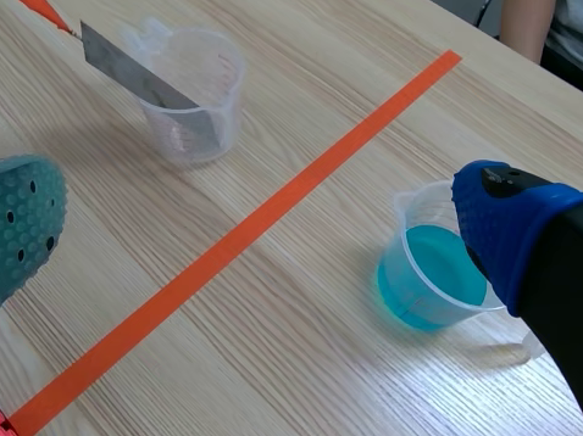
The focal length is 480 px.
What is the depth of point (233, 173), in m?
0.427
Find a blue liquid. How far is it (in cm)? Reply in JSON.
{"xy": [438, 250], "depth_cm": 37.3}
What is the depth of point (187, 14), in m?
0.542
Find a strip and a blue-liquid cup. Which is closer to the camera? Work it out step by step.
Strip: pixel (143, 320), depth ≈ 34.6 cm
Blue-liquid cup: pixel (433, 301), depth ≈ 30.5 cm
Depths: 30.5 < 34.6
Answer: blue-liquid cup
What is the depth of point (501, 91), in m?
0.529
